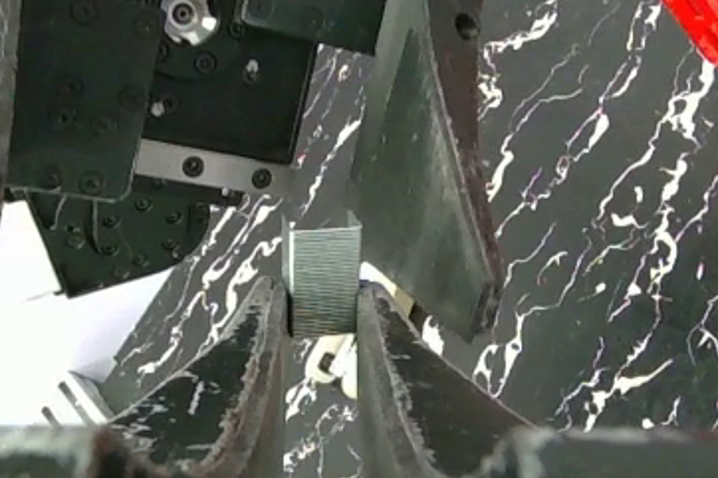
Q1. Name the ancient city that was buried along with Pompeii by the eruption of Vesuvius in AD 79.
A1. Herculaneum was buried along with Pompeii by that eruption.

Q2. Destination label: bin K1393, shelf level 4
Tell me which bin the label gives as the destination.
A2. The label gives bin K1393 as the destination.

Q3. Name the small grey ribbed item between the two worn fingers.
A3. A strip of staples

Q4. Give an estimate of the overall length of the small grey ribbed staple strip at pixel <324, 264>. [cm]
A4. 1.9

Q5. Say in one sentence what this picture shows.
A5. A gripper's two dark, worn fingers hold a small block of metal staples above a black surface with white marble-like veins.

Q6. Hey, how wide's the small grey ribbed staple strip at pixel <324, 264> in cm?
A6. 1.3

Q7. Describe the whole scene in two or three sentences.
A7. Seen from a wrist or gripper camera, two scuffed dark fingers pinch a small strip of grey staples. Black machine parts with screws fill the upper left, and a large dark angled metal piece extends down from the top. Below is a black surface with white veins, with a bright white area at the left and a bit of red in the top right corner.

